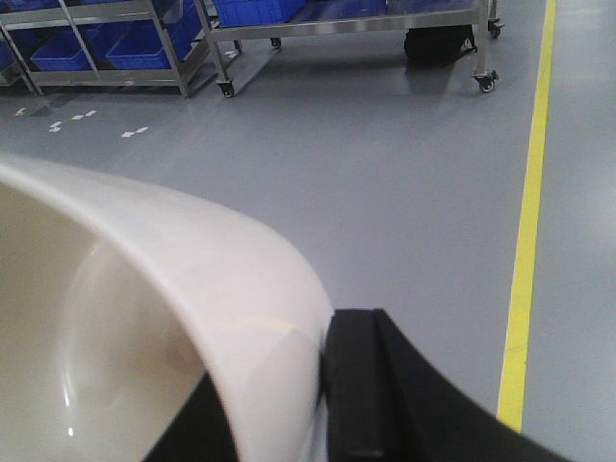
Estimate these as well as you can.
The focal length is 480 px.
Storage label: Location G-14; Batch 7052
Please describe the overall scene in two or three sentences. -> The scene appears to be an indoor work or storage area with a smooth grey floor marked by a yellow line on the right. Metal racks on castors stand in the background, with blue containers at the upper left. A large, pale, curved object and a blurred black part occupy the lower left foreground.
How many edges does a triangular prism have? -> A triangular prism has nine edges.
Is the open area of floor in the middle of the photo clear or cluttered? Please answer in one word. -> Clear.
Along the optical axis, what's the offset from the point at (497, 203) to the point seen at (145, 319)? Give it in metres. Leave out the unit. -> -1.44
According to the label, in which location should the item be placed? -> Location G-14.
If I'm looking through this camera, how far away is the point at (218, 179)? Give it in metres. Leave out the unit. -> 2.05
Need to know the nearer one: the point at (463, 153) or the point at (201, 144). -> point at (463, 153)
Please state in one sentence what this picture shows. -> The picture shows a pale, rounded object and a dark part close to the camera, with a grey floor, a yellow line and wheeled metal racks beyond them.
